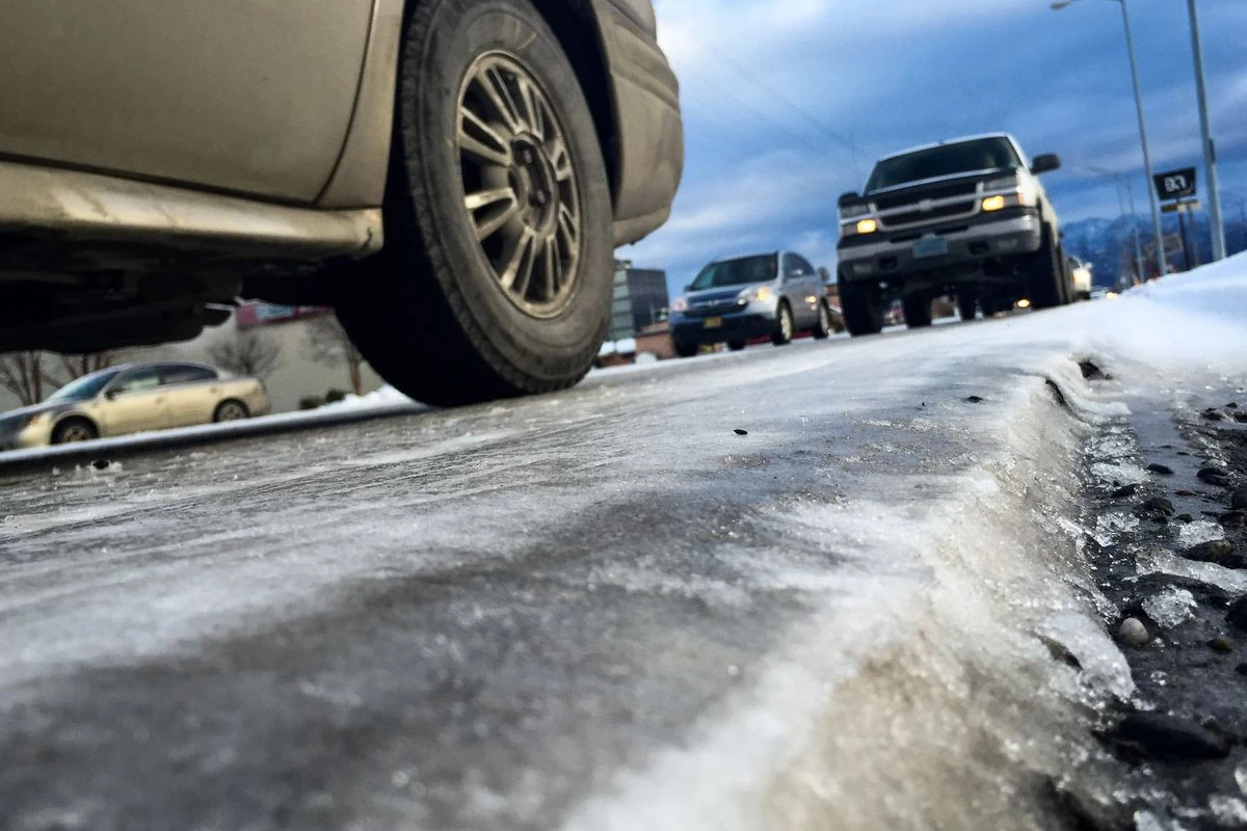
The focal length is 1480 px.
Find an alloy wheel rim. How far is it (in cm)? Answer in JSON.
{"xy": [520, 185], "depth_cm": 236.4}
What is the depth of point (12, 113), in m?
1.887
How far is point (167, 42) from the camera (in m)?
1.938
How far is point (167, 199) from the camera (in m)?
2.002
